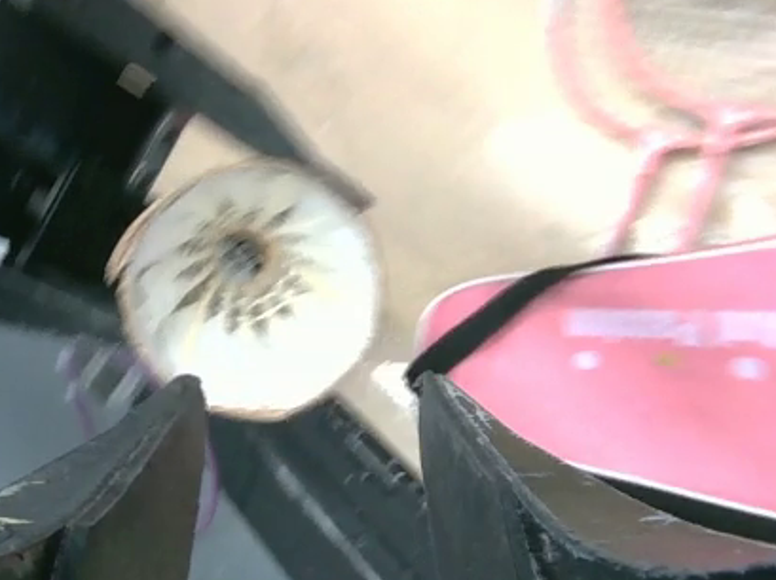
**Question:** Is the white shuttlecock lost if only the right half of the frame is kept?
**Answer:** yes

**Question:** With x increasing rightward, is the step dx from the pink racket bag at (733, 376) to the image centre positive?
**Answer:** no

